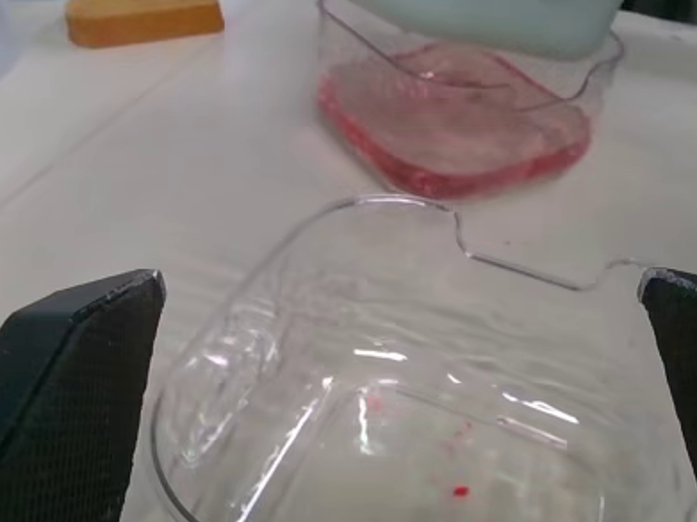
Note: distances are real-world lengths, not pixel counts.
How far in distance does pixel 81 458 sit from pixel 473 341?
9.75 inches

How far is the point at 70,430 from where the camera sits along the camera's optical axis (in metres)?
0.069

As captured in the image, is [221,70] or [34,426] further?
[221,70]

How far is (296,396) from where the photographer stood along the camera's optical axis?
0.894ft

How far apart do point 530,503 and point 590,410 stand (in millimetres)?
54

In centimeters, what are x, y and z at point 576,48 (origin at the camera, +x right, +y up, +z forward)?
(11.5, 10.7, 35.1)

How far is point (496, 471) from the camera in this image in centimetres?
25.5

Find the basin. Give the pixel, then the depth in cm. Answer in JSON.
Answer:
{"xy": [453, 116], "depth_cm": 42.5}

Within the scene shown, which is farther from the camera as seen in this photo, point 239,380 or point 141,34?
point 141,34

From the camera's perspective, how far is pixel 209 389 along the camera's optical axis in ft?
0.865

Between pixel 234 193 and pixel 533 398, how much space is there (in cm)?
18.8

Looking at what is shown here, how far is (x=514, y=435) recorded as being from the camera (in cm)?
26.8

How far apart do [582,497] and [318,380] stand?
0.105 m

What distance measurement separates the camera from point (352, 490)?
0.799 feet

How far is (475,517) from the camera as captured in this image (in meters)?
0.240

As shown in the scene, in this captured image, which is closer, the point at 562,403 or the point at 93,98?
the point at 562,403

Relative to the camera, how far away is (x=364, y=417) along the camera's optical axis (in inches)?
10.57

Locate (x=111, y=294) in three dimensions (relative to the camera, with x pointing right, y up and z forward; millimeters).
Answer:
(-28, -4, 83)
